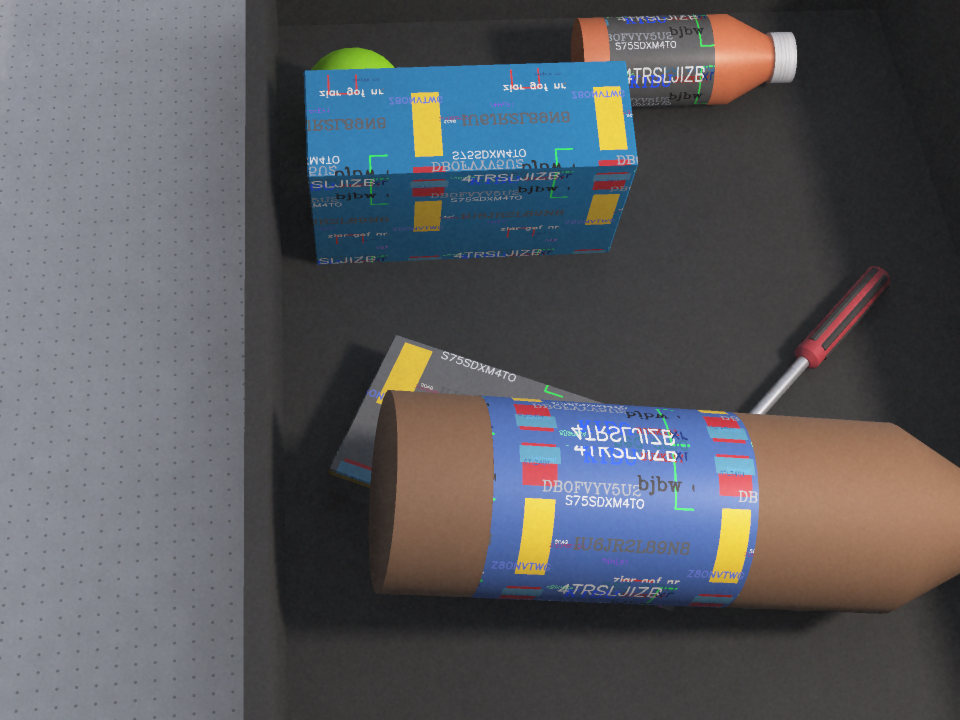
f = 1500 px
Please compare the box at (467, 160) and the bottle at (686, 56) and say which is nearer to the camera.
The box.
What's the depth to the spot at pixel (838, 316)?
80.7 cm.
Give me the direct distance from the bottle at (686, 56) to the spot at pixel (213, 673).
43.6 cm.
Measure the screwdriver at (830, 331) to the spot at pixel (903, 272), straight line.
7.5 cm.
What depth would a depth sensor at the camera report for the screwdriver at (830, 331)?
80.2 cm.
